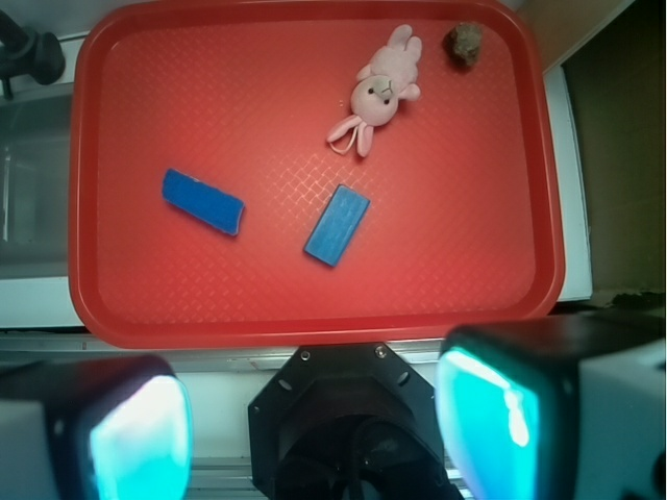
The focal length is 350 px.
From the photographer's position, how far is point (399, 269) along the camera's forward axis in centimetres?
28.4

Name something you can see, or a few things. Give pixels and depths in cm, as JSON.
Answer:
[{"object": "sponge", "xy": [203, 201], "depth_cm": 27.7}, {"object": "tray", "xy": [314, 324], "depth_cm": 27.5}]

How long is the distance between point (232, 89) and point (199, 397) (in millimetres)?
264

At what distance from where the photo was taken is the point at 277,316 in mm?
281

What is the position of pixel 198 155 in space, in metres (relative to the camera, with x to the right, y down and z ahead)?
(-0.100, -0.084, 0.288)

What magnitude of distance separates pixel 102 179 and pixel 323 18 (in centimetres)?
23.9

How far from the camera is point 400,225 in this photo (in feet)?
0.940

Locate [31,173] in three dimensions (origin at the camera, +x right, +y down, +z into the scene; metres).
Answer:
(-0.262, -0.075, 0.296)

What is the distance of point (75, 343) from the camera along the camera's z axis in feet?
0.942

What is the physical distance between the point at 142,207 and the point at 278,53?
178mm

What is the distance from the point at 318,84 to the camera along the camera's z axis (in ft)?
0.960

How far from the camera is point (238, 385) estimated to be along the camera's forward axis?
0.284 metres

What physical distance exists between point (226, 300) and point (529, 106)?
0.309 meters

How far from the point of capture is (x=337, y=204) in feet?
0.919

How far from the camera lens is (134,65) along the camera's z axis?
11.48 inches
